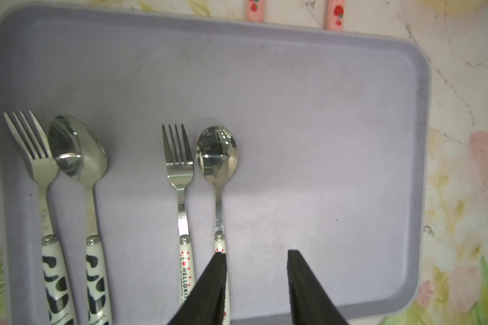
[request] Based on the wrist camera, what up or down move of the end effector aligns it with the fork at (x=40, y=164)?
[reply] Target offset 1.7 centimetres up.
[request] Based on the wrist camera, what up or down move of the end effector aligns it with the spoon at (x=76, y=148)?
[reply] Target offset 3.2 centimetres up.
[request] how far left-right is the fork at (x=40, y=164) relative to the hand
[reply] Maybe 17.7 centimetres to the left.
[request] Exercise: find the lateral displacement from the fingertips to the spoon at (x=76, y=148).
[reply] Estimate: 13.8 centimetres to the left.
[request] Measured only along the gripper's pointing direction, how far away from the fingertips is the spoon at (x=76, y=148)?
[reply] Around 6.5 centimetres to go.
[request] if the hand moves 9 centimetres straight ahead, does it still fall short of the fork at (x=40, y=164)
Answer yes or no.
[reply] No
